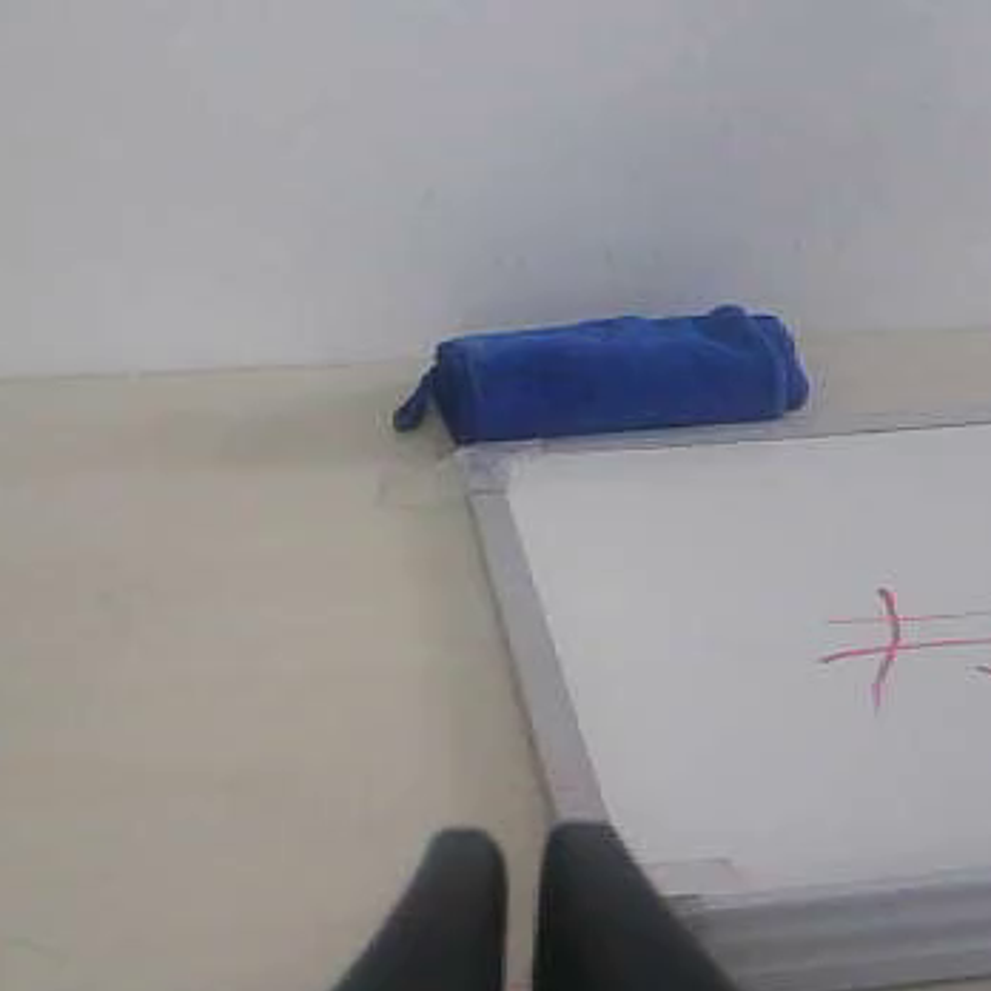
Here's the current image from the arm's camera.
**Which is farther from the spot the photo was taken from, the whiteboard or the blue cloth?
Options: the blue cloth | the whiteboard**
the blue cloth

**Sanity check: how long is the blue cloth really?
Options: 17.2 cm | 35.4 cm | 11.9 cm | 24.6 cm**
17.2 cm

